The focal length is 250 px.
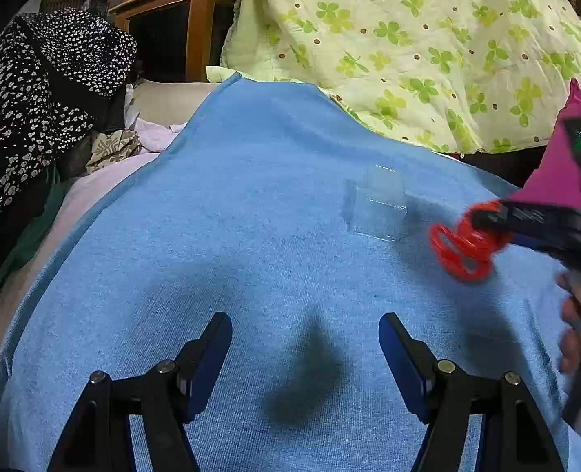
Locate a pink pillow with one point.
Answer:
[569, 167]

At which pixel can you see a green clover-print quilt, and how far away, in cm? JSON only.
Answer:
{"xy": [406, 53], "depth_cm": 60.7}

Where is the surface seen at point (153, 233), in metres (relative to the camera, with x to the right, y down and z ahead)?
(-0.137, -0.005, 0.224)

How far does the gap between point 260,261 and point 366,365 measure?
0.119m

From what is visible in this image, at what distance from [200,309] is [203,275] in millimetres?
32

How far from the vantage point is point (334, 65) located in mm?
589

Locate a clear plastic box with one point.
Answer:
[378, 208]

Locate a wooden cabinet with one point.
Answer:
(174, 25)

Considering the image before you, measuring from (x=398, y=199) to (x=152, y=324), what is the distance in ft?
0.802

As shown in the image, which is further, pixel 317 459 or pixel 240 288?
pixel 240 288

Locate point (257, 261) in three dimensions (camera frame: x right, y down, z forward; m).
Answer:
(-0.028, 0.022, 0.211)

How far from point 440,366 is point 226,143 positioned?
0.419 metres

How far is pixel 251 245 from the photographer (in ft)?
0.737

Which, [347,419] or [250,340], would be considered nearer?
[347,419]

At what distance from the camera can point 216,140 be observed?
39.8 centimetres

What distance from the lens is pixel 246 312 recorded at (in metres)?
0.173

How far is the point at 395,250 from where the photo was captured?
9.36 inches

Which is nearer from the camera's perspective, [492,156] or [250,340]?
[250,340]

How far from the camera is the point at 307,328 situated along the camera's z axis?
0.169 m

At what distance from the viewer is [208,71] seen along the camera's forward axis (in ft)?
1.932

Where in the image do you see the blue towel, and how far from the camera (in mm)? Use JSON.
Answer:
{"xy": [222, 237], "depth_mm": 229}

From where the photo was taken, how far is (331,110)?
48.2cm
